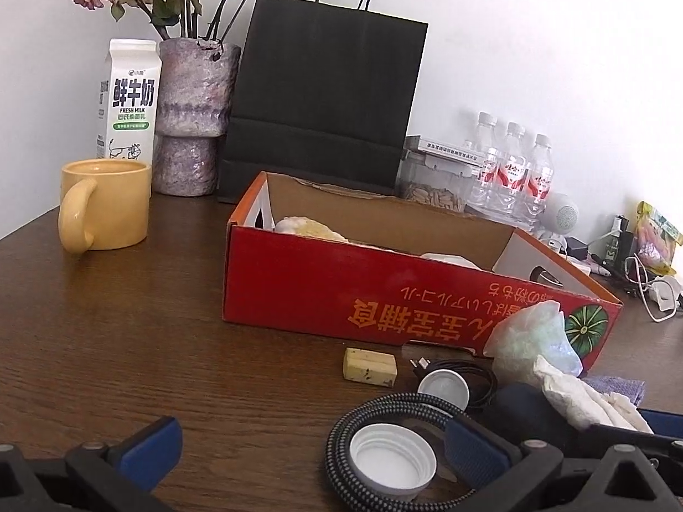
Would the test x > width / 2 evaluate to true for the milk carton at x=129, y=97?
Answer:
no
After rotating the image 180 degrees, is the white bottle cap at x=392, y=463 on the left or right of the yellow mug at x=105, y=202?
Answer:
left
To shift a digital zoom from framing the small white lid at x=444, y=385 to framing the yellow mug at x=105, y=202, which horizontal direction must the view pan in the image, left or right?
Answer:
left
